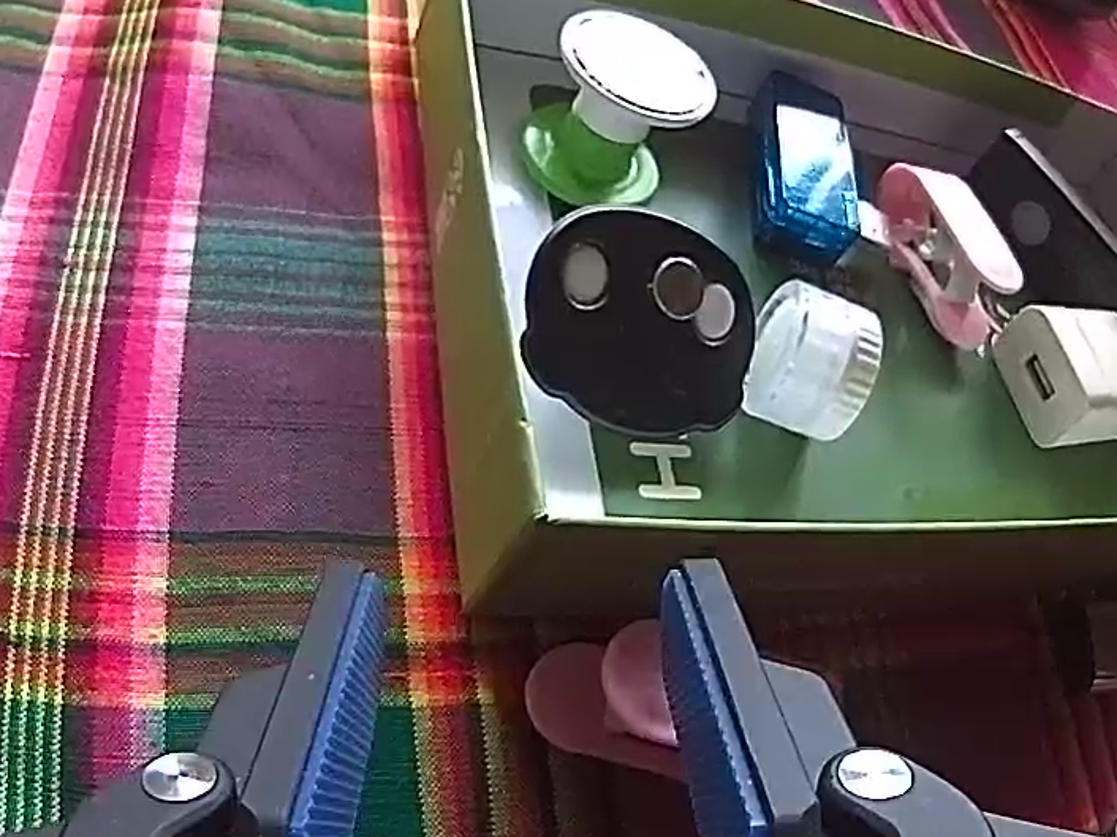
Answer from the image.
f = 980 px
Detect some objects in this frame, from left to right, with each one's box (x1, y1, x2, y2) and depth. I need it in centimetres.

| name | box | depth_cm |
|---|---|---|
| black round object | [519, 207, 756, 438] | 17.3 |
| pink plastic object | [525, 622, 682, 780] | 13.6 |
| pink plastic object | [601, 619, 679, 750] | 12.7 |
| white plastic cap | [744, 280, 883, 441] | 17.2 |
| pink plastic object | [877, 163, 1024, 350] | 22.4 |

